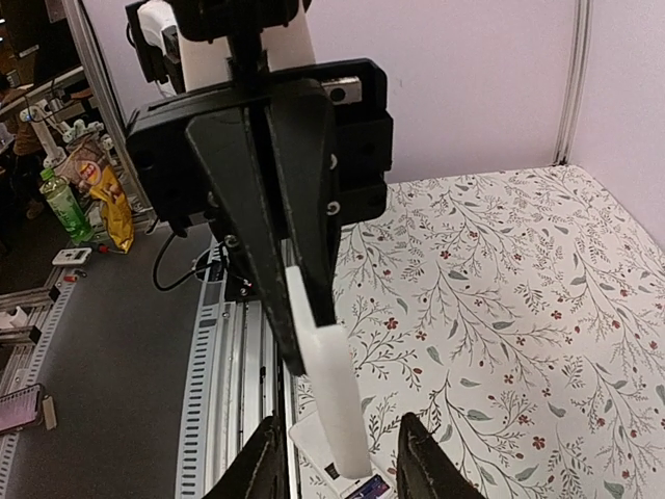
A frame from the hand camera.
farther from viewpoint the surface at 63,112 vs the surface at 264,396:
the surface at 63,112
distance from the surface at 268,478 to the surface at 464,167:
83.5 cm
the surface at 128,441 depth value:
37.6 cm
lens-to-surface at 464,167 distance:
79.9 cm
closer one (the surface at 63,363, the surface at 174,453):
the surface at 174,453
